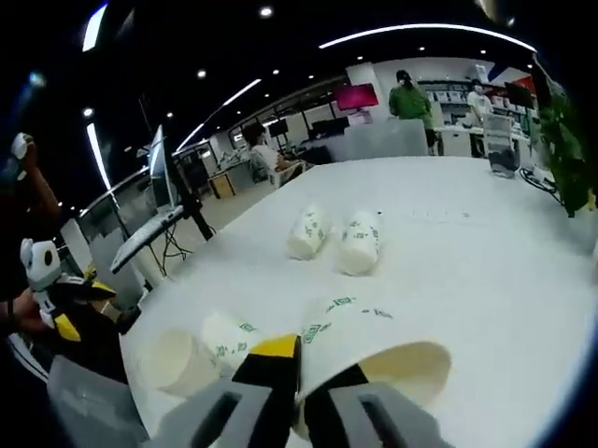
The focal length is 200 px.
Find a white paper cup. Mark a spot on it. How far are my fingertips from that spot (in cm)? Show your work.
Where the fingertips would meet: pixel (315, 319), depth ≈ 12.8 cm
White paper cup: pixel (312, 228), depth ≈ 34.5 cm
Ahead = object depth - fingertip depth = 34.5 - 12.8 = 21.7 cm
Right of the fingertips ≈ 1.2 cm
Down from the fingertips ≈ -7.5 cm
Straight-line distance = √(ahead² + right² + down²) = √(21.7² + 1.2² + (-7.5)²) = 23.0 cm
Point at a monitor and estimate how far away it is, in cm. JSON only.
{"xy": [351, 97], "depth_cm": 207.1}
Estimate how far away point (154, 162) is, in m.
0.485
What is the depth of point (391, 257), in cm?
29.5
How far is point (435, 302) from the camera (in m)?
0.195
